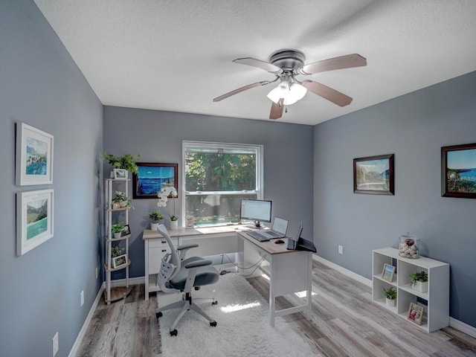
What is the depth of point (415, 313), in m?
2.490
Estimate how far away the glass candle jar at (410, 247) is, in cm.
267.4
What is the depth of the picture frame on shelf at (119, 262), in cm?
302.7
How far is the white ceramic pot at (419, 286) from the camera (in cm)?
243.8
